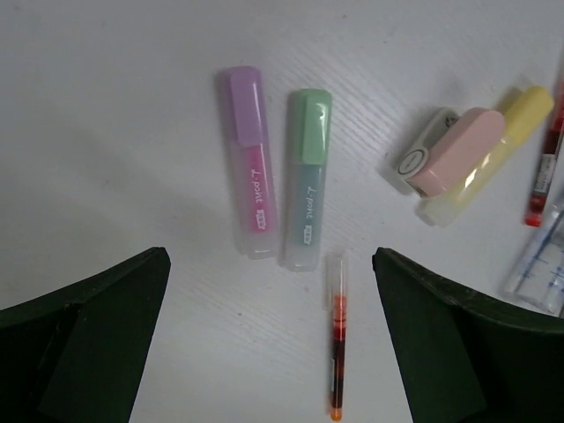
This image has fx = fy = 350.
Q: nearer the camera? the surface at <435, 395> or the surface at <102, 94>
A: The surface at <435, 395>
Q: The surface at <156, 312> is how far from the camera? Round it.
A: Approximately 5 inches
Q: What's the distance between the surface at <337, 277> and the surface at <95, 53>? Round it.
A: Approximately 8 inches
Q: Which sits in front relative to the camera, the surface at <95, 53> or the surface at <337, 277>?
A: The surface at <95, 53>
